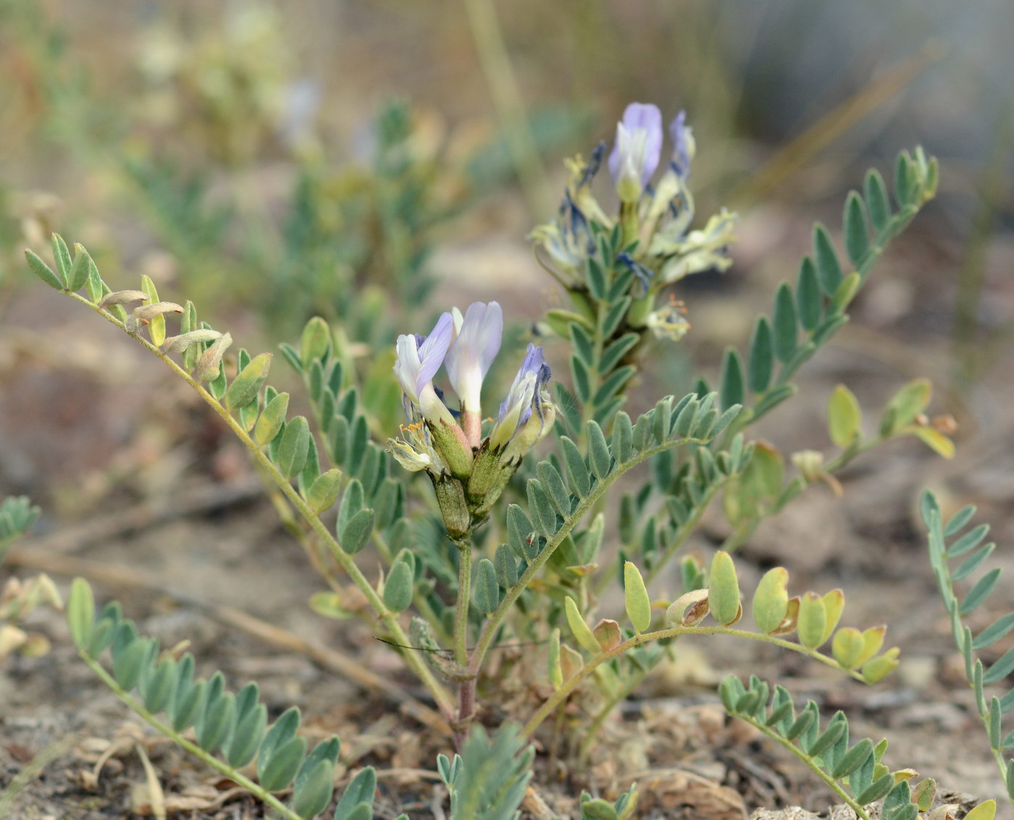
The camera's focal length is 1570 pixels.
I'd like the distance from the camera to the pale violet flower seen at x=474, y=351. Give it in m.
0.206 m
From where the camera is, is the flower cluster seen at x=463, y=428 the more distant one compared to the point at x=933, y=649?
No
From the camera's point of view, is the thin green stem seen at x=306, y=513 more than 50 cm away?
No
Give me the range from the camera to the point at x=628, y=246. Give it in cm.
22.5 cm
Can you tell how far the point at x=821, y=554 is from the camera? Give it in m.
0.317 m
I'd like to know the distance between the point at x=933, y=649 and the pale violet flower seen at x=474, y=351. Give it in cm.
12.6 cm
